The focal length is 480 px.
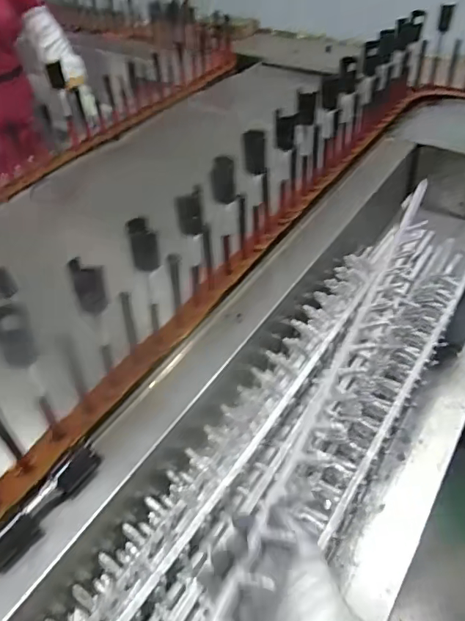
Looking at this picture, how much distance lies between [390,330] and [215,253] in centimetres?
35.1

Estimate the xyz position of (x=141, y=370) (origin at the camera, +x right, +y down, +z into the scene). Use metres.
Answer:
(-0.143, 0.093, 0.752)

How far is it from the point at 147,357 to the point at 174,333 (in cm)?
6.3

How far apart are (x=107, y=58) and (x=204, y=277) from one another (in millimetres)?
1856

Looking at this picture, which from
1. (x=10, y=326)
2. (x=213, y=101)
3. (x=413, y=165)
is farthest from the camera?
(x=213, y=101)

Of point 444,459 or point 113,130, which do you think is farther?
point 113,130

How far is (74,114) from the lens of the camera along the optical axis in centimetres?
124.1

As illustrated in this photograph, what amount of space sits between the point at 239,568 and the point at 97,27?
7.002ft

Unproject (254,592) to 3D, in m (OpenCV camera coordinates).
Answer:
(0.021, 0.260, 0.444)

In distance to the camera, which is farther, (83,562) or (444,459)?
(444,459)

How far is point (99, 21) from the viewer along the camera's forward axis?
6.376ft

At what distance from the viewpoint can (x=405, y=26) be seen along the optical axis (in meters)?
1.15

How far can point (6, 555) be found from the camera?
57.7 centimetres

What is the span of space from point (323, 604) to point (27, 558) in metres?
0.38

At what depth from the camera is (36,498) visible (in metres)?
0.60

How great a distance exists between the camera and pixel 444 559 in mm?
1396

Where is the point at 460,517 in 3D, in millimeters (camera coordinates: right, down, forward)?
(668, 604, 1408)

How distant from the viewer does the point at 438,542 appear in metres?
1.41

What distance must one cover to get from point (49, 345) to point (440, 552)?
133.5cm

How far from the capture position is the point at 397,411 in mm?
792

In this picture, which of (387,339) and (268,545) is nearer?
(268,545)

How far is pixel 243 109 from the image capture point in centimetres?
175.2

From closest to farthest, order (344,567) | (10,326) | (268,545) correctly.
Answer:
(268,545) → (10,326) → (344,567)
